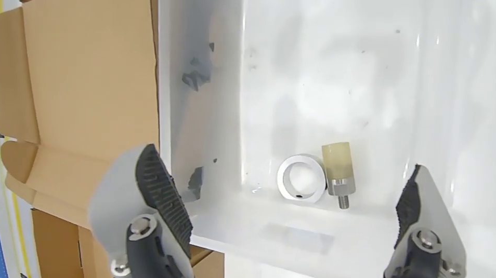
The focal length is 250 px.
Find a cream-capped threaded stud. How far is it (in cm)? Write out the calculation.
Location: (338, 175)
Endpoints: (334, 143), (344, 208)
Span in pixels = sqrt((344 - 334)^2 + (208 - 143)^2) = 66 px
Real span: about 6.1 cm
Distance from the camera = focal length * real span / span in pixels = 250 * 6.1 / 66 = 23.1 cm
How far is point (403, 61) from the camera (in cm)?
20.8
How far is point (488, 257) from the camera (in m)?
0.197
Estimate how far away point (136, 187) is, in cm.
8.5
